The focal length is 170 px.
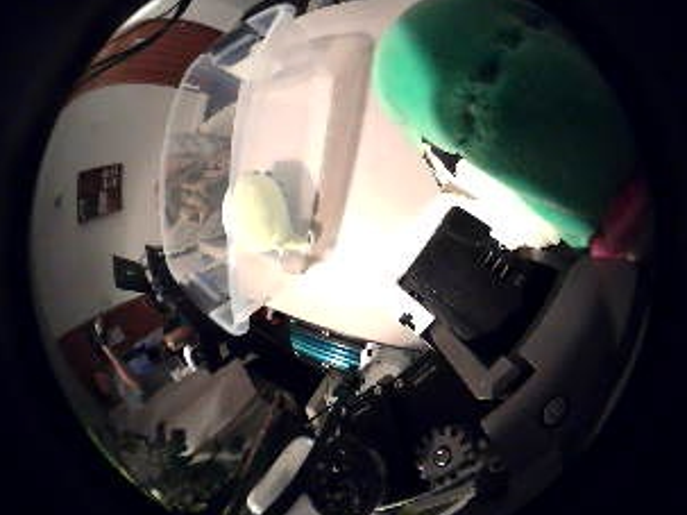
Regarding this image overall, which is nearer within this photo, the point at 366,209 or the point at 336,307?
the point at 366,209

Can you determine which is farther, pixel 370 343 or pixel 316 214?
pixel 370 343

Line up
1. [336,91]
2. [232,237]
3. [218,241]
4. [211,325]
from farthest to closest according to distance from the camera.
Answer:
[211,325], [218,241], [336,91], [232,237]

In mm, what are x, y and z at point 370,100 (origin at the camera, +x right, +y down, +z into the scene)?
(46, -254, 211)

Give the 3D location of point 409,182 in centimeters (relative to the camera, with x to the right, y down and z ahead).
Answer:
(9.9, -11.2, 23.4)

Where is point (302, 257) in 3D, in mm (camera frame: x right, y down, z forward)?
(-78, 0, 323)

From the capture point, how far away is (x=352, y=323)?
344 millimetres

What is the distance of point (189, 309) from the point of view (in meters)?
0.652

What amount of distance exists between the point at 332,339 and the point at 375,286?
0.234 meters

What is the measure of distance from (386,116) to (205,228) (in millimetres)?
442

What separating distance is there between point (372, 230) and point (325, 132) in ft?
0.626

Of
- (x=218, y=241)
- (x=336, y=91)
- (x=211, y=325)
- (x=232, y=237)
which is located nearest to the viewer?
(x=232, y=237)

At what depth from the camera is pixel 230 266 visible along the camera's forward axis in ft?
0.513

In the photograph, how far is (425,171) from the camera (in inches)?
8.66

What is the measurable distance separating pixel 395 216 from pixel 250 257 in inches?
8.36

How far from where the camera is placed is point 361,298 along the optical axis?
0.320 m

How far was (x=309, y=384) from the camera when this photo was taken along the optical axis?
3.951ft

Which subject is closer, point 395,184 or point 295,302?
point 395,184

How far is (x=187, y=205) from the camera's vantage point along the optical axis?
0.904 feet

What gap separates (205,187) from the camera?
0.996 feet

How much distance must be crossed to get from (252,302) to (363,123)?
12.50 inches

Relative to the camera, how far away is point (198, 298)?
228 mm

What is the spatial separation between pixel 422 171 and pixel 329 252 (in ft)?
0.686
